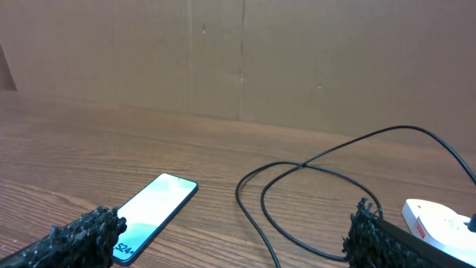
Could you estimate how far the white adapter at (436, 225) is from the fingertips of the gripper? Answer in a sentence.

Measured from the fingertips, the white adapter at (436, 225) is 11.6 inches away.

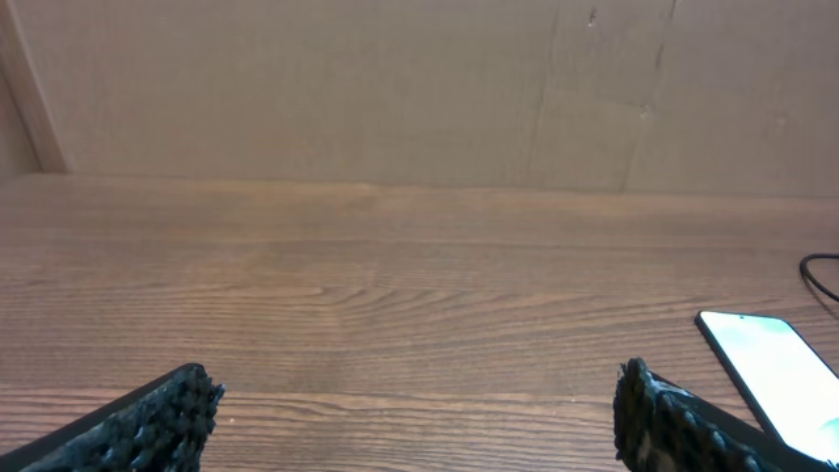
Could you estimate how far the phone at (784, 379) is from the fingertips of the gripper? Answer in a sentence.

Measured from the fingertips, the phone at (784, 379) is 14.0 inches away.

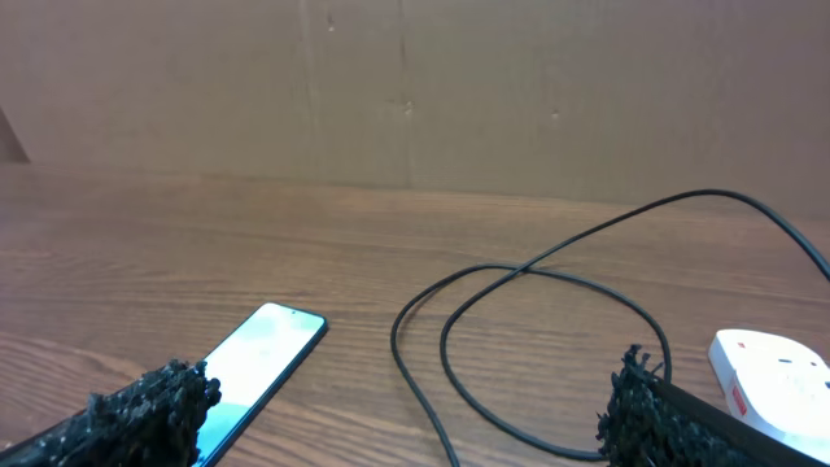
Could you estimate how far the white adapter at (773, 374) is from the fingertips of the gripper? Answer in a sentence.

Measured from the fingertips, the white adapter at (773, 374) is 10.7 inches away.

